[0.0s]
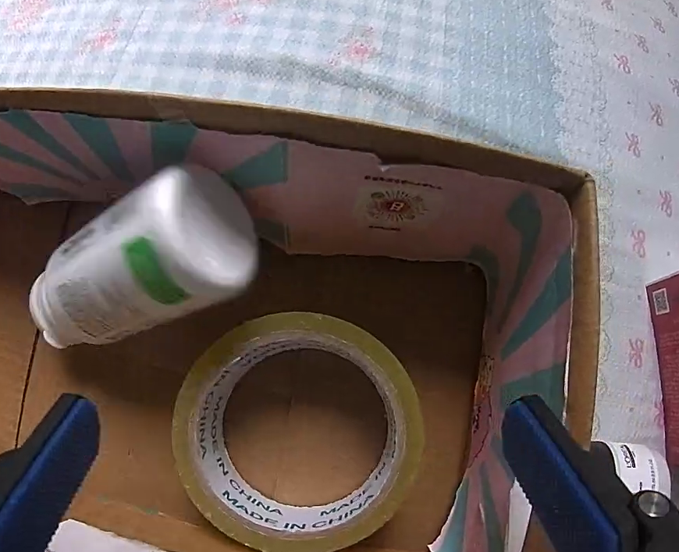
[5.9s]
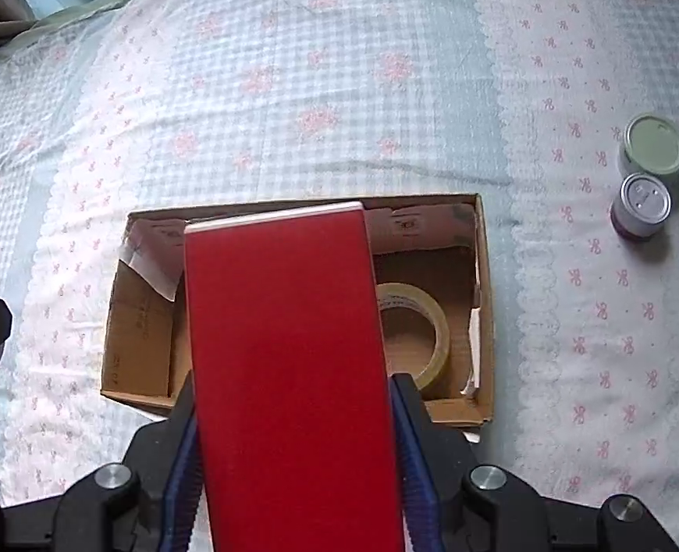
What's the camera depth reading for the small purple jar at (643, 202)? 0.361 m
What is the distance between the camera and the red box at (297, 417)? 0.092 m
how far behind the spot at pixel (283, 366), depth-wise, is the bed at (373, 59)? 0.426 m
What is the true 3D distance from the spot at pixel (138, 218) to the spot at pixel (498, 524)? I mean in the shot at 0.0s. 0.162 m
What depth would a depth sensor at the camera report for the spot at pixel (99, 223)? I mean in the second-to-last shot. 0.164 m
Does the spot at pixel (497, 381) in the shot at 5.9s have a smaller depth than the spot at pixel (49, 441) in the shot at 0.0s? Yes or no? No
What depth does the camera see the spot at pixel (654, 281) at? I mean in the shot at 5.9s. 0.373 m
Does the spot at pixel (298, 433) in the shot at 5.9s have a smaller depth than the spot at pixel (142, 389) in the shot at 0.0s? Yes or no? Yes
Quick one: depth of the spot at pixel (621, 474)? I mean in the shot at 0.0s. 0.167 m
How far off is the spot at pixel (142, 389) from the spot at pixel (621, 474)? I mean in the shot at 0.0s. 0.221 m
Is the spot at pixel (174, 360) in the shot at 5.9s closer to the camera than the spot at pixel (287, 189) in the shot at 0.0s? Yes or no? No
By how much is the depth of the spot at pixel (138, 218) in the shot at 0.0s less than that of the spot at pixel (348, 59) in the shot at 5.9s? 0.379 m
